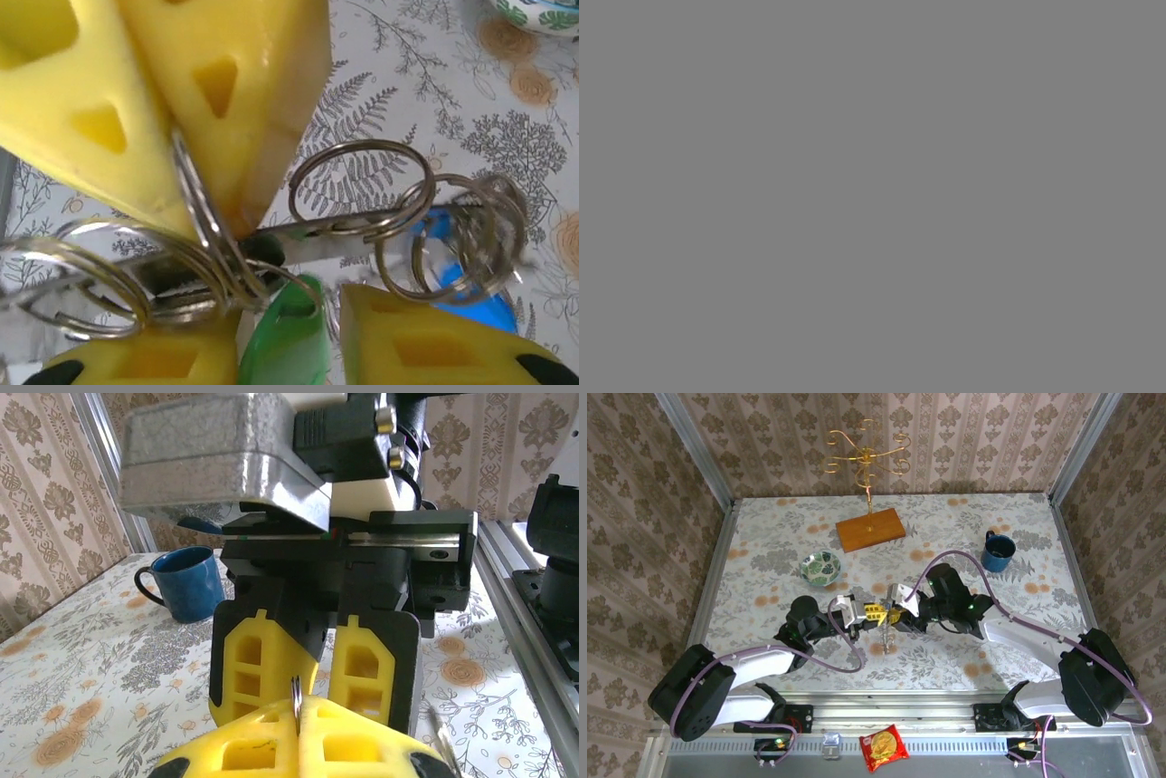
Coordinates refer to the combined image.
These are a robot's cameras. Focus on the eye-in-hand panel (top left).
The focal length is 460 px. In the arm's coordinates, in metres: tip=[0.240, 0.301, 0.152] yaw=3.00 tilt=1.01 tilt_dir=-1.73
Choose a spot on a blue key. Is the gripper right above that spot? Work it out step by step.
Blue key: pixel (486, 311)
Where the gripper would land: (289, 374)
Offset right in the image ≈ 0.094 m
Offset up in the image ≈ 0.023 m
Image right, in the arm's axes = (cos(yaw), sin(yaw)) = (cos(3.00), sin(3.00)) = (-0.990, 0.141)
Image up, in the arm's axes = (-sin(yaw), cos(yaw)) = (-0.141, -0.990)
Move = offset right × image right + offset up × image up = 0.094 × (-0.990, 0.141) + 0.023 × (-0.141, -0.990) = (-0.096, -0.010) m
Target = tip + move = (0.240, 0.301) + (-0.096, -0.010) = (0.144, 0.291) m
Length of the move = √((-0.096)² + (-0.010)²) = 0.097 m
Lined up (within 0.02 m)? 0.097 ≥ 0.02, so no
